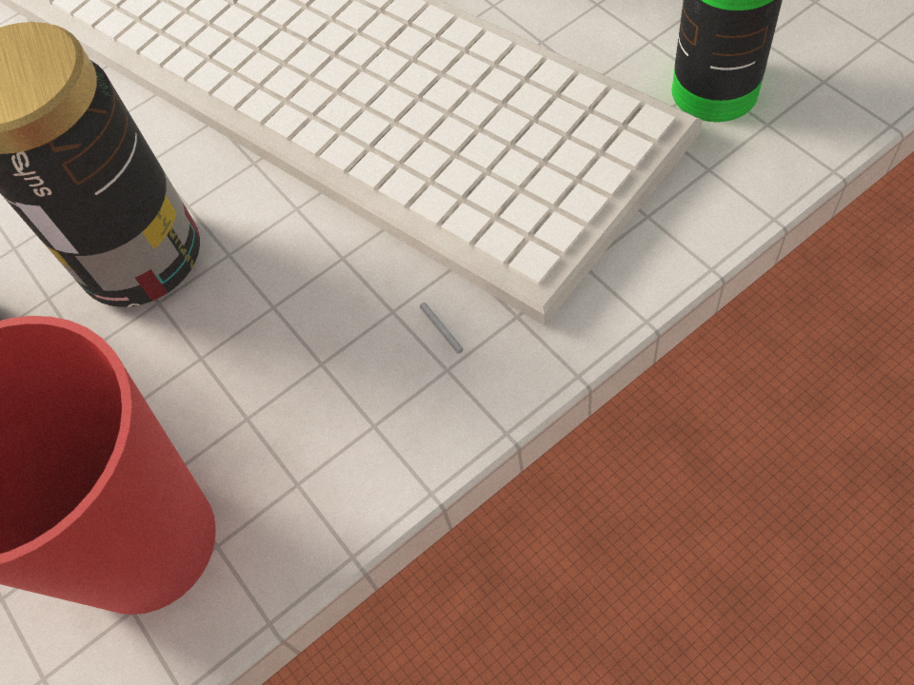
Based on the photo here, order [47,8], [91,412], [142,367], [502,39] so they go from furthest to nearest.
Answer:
[47,8]
[502,39]
[142,367]
[91,412]

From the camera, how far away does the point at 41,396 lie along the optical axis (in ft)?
1.079

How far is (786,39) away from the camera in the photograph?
0.472m

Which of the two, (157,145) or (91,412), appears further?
(157,145)

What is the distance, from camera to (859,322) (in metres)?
1.306

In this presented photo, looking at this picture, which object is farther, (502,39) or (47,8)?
(47,8)

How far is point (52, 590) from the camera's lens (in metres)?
0.299

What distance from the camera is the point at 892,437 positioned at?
1219 millimetres

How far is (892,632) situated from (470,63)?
95.6cm

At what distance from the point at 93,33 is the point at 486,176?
9.77 inches

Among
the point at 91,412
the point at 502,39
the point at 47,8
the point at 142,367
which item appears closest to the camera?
the point at 91,412

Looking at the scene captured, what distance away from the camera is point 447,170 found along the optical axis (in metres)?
0.432

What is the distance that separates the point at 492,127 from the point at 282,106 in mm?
111

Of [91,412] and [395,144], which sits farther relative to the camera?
[395,144]

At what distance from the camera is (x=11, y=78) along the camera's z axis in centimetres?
33.8

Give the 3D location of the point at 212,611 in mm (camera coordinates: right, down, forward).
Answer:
(-96, 105, 360)

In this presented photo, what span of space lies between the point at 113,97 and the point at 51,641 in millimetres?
215

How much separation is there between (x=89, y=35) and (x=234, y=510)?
0.296 metres

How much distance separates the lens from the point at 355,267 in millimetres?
432

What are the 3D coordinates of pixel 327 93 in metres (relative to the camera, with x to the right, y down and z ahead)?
(-0.066, -0.126, 0.465)

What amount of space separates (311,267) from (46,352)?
0.483 ft

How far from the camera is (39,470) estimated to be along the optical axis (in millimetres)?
349

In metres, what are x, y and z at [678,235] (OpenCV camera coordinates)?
(0.101, -0.049, 0.421)
